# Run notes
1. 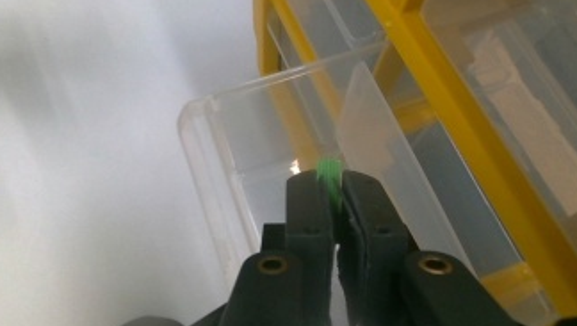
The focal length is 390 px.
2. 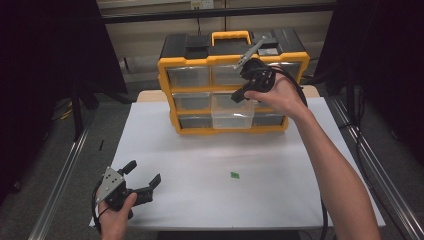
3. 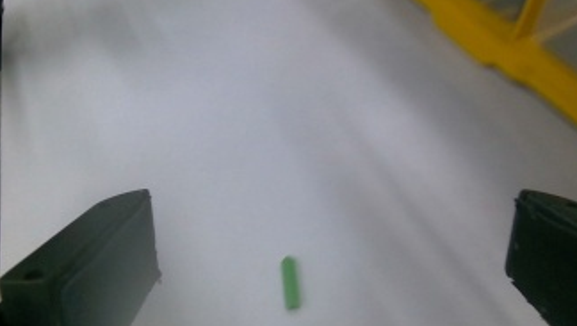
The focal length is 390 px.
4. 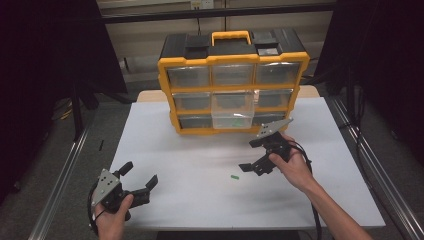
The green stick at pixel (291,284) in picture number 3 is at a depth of 189 millimetres.
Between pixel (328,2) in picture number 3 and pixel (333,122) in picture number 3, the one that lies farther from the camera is pixel (328,2) in picture number 3.
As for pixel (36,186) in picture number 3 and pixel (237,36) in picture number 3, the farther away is pixel (237,36) in picture number 3.
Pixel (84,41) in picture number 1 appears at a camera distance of 397 millimetres.
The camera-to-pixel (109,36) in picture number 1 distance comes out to 402 millimetres.
